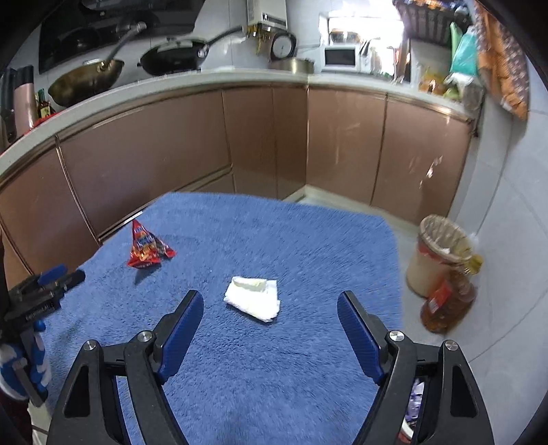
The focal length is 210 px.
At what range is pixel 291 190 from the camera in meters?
1.251

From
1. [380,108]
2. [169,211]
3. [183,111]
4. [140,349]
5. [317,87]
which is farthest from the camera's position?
[317,87]

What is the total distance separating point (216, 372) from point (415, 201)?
3.843 ft

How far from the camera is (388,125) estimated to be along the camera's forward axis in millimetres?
812

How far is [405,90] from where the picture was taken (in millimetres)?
646

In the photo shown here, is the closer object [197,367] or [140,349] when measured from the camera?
[140,349]

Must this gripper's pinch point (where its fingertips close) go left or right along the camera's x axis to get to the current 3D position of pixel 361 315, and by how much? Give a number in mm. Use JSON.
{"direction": "right", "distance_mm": 40}

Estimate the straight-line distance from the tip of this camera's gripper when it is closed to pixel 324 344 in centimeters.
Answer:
13.9

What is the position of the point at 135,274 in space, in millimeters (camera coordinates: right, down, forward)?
(-240, 64, 316)

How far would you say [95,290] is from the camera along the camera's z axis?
0.922 feet

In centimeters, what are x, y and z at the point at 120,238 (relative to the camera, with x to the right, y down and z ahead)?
(-35.0, 0.1, 39.9)

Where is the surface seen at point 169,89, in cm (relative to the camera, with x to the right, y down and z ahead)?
(-30.2, -44.1, 45.6)

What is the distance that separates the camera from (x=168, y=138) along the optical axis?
547 mm

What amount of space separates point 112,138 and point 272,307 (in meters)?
0.578

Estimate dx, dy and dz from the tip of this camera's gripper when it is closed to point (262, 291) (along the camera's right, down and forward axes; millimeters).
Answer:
(-12, 34, 143)

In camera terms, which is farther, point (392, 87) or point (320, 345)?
point (392, 87)

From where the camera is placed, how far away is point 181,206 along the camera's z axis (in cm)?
47.9

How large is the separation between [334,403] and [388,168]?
1.101 metres

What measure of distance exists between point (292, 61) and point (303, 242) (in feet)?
4.021

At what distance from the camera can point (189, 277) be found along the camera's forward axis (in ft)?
1.017

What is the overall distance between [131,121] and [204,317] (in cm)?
55.0

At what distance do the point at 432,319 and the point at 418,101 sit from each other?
0.951 metres

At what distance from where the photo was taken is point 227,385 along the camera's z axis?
18.5cm

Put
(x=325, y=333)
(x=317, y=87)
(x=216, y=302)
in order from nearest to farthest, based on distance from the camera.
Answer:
(x=325, y=333) < (x=216, y=302) < (x=317, y=87)

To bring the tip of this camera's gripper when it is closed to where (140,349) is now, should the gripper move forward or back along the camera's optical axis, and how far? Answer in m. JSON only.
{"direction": "back", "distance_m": 0.069}

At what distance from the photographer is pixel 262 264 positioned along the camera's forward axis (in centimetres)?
32.5

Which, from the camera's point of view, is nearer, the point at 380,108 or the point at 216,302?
the point at 216,302
